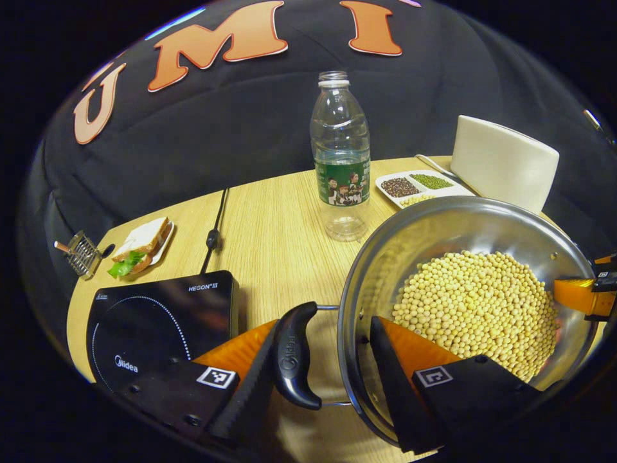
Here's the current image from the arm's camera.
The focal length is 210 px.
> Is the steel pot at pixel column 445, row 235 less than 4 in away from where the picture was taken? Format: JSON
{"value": false}
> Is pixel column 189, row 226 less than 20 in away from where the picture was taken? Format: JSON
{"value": true}
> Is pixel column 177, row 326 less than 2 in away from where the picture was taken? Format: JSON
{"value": false}
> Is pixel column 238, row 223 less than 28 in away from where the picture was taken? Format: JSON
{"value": true}
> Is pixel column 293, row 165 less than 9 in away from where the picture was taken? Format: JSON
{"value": false}
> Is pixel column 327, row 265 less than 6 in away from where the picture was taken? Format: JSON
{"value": false}
